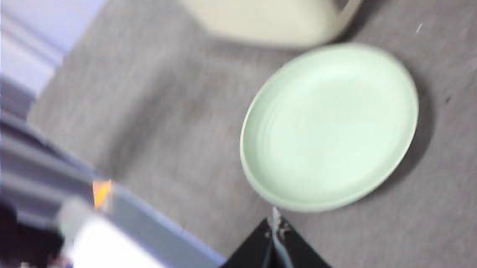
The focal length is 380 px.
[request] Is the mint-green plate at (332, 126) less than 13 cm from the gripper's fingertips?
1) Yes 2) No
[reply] 2
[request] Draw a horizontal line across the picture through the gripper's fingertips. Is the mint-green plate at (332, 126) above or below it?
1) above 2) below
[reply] 1
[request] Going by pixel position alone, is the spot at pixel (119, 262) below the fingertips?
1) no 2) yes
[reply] 2
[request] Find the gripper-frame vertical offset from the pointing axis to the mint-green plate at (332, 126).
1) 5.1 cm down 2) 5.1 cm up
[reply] 1
